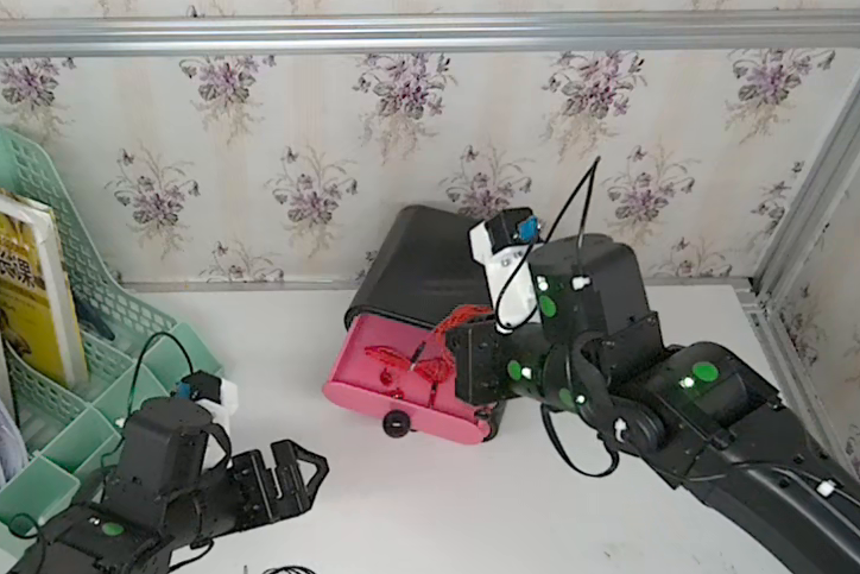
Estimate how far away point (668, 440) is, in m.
0.52
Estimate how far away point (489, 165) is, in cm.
113.3
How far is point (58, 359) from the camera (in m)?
1.05
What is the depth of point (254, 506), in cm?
74.7
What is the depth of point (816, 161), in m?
1.11
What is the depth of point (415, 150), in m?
1.11
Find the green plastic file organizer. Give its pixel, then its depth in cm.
(133, 372), 102.7 cm
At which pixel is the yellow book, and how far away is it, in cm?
(11, 240), 93.3 cm
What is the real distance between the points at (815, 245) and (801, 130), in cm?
18.0
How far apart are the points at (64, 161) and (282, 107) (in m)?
0.29
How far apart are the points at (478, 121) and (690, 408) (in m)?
0.66
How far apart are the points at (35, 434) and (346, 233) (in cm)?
49.0
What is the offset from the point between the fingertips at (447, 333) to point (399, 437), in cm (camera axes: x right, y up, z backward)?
-2.9, -10.4, -15.1
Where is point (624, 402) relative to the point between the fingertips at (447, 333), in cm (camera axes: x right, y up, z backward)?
7.8, -5.2, 22.9
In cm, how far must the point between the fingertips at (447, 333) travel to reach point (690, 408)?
28.2
